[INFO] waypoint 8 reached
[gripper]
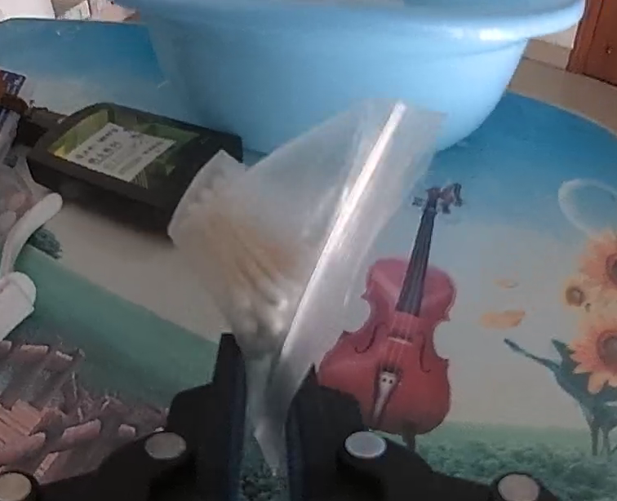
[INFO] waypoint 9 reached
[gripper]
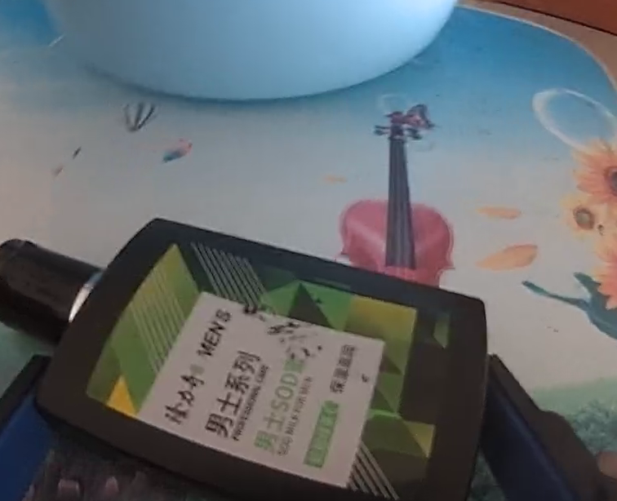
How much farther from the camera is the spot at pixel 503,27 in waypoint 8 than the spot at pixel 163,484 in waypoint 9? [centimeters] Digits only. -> 4.6
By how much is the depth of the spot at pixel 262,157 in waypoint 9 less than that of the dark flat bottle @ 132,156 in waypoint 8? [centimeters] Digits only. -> 3.2
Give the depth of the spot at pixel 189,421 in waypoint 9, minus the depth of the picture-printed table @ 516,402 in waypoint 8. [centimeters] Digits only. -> -7.0
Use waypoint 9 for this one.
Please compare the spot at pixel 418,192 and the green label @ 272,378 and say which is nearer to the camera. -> green label @ 272,378
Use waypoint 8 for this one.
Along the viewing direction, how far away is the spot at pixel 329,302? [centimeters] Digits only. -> 10.7
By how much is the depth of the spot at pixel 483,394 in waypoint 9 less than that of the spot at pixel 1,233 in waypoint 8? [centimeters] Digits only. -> 9.3
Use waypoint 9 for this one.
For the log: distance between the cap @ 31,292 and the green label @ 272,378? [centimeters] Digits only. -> 6.0
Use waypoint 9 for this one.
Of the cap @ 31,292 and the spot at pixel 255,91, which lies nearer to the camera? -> cap @ 31,292
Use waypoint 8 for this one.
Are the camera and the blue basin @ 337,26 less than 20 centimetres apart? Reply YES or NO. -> YES
